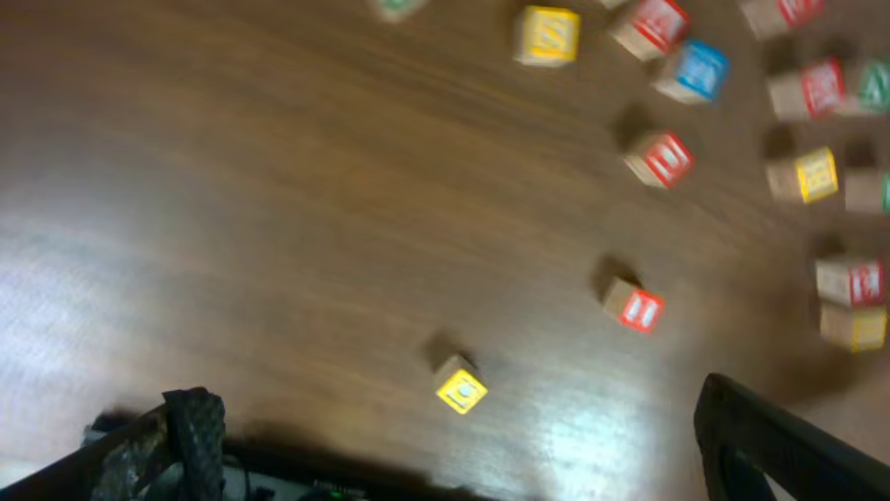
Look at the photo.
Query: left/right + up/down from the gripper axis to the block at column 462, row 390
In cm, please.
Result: right: 1.3, down: 18.8
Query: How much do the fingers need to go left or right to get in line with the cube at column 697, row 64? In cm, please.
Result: right: 18.2
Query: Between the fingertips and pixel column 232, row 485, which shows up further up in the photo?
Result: the fingertips
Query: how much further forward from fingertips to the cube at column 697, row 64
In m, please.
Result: 0.280
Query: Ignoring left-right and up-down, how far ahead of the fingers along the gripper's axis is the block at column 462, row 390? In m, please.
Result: 0.207
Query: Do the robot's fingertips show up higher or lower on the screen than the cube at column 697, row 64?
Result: lower
